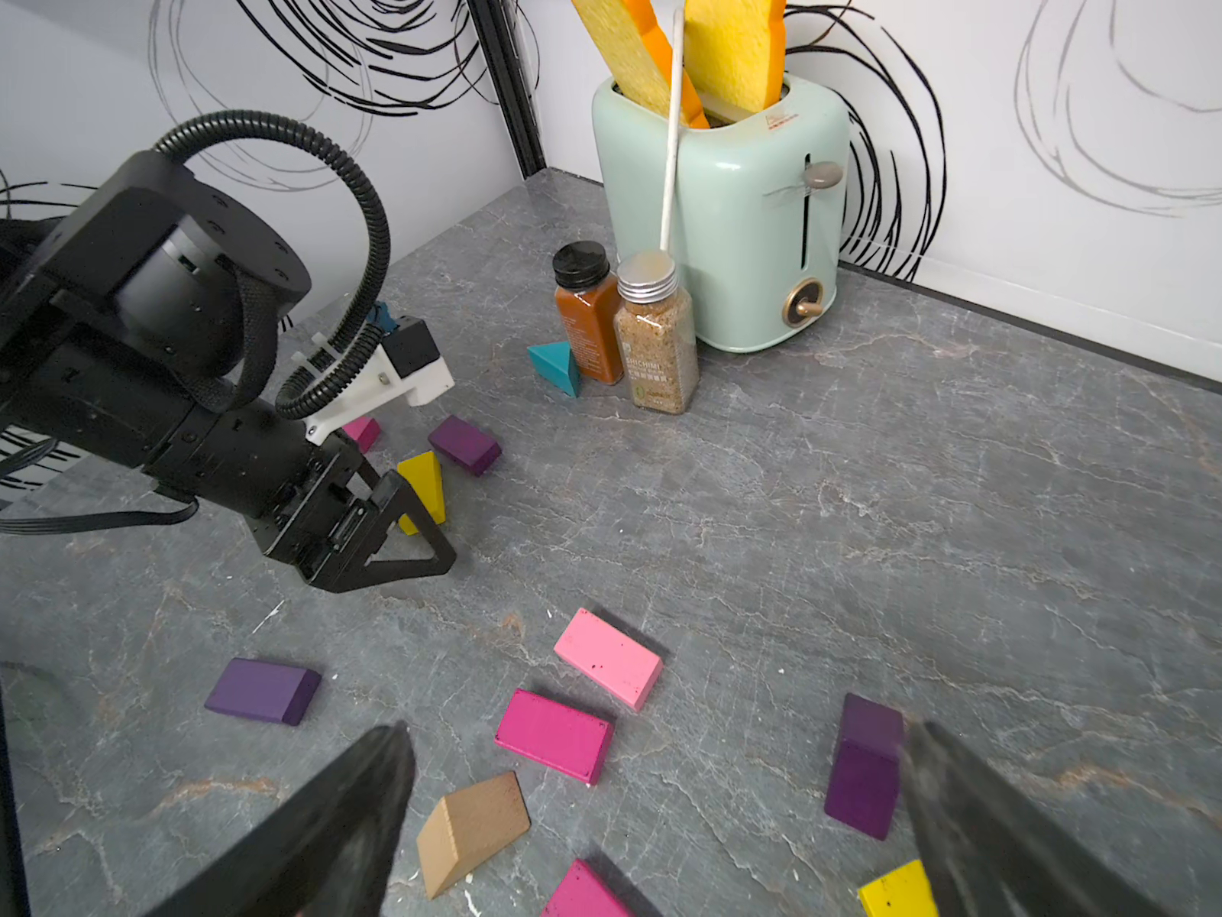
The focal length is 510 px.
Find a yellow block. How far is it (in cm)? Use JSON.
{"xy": [897, 888], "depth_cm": 22.5}
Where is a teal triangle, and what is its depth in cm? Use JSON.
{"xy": [556, 367], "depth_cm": 44.1}
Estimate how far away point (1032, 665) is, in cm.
28.2
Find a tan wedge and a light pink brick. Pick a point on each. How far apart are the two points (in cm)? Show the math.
Tan wedge: at (472, 831), depth ~ 25.4 cm
Light pink brick: at (609, 656), depth ~ 30.2 cm
Offset across the image ~ 8.9 cm
Depth offset = 30.2 - 25.4 = 4.8 cm
Total distance = sqrt(offset across the image**2 + depth offset**2) = sqrt(8.9**2 + 4.8**2) = 10.1 cm
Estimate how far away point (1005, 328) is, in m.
0.430
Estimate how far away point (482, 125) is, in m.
0.724
